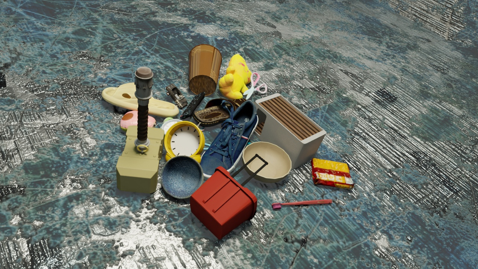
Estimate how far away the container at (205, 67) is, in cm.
129.5
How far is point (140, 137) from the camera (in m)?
0.812
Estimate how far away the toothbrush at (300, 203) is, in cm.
98.3
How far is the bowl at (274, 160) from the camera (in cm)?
104.3
